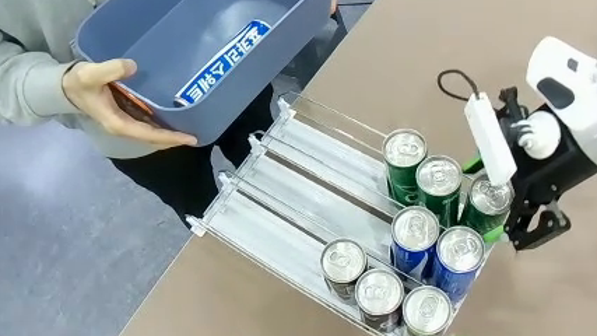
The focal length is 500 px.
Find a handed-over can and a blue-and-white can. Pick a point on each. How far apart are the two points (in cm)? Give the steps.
Handed-over can: at (459, 251), depth ≈ 50.9 cm
Blue-and-white can: at (414, 226), depth ≈ 53.0 cm
Offset across the image ≈ 5.1 cm
Depth offset = 53.0 − 50.9 = 2.1 cm
Straight-line distance = √(offset across the image² + depth offset²) = √(5.1² + 2.1²) = 5.5 cm
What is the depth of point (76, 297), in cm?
169.8
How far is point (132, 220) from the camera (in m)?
1.80
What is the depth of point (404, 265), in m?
0.57
